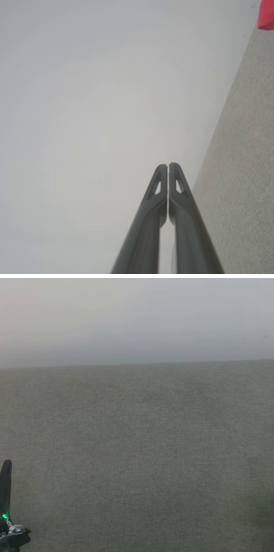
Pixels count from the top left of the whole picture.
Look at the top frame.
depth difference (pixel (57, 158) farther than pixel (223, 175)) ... 349 mm
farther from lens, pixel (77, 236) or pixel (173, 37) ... Pixel (77, 236)
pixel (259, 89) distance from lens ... 235 mm
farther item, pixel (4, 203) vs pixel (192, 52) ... Pixel (4, 203)
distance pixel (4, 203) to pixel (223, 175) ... 772 mm
